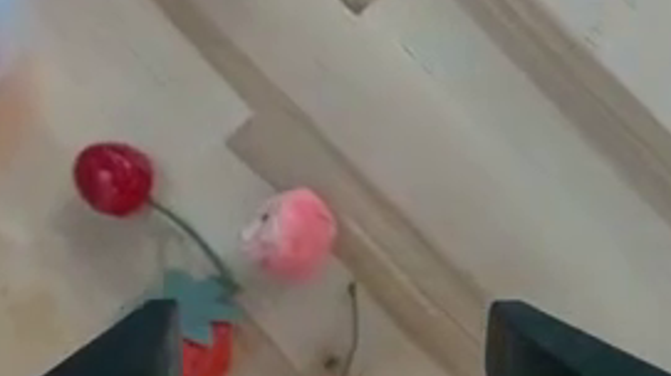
**Let me know the depth of point column 18, row 77.
[A] 0.259 m
[B] 0.119 m
[C] 0.054 m**
A

**What's the distance to point column 80, row 327 from the camera position?
[A] 0.445 m
[B] 0.253 m
[C] 0.781 m**
B

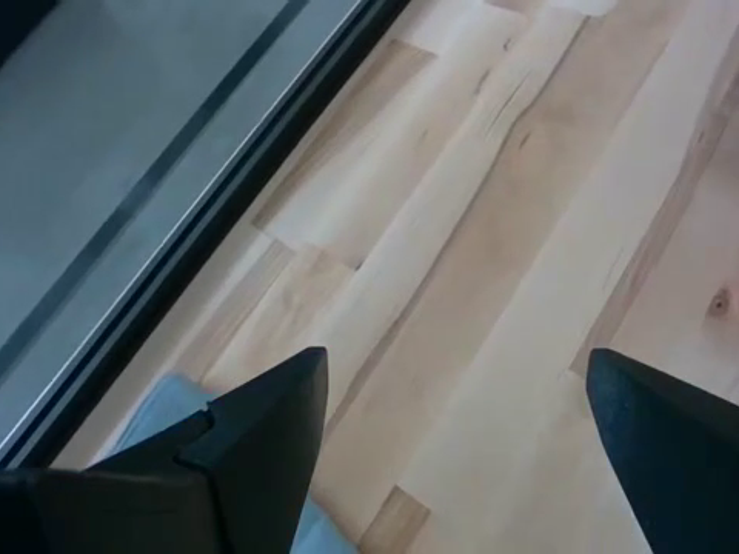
**Let me know the depth of point column 211, row 383.
[A] 0.195 m
[B] 0.124 m
[C] 0.079 m
[D] 0.308 m**
D

**What's the distance to point column 461, row 48 from the camera position?
[A] 0.221 m
[B] 0.547 m
[C] 0.347 m**
C

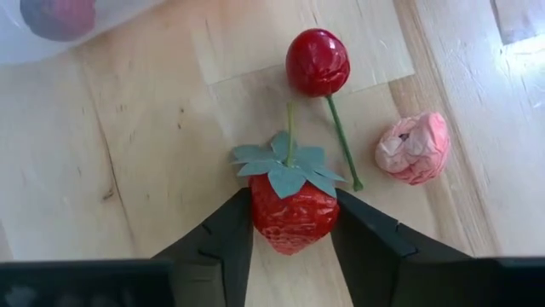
**Let me know the depth of point column 335, row 23.
[A] 0.064 m
[B] 0.118 m**
B

**What's the distance to point column 269, row 222 from the camera position?
[A] 0.049 m
[B] 0.093 m**
B

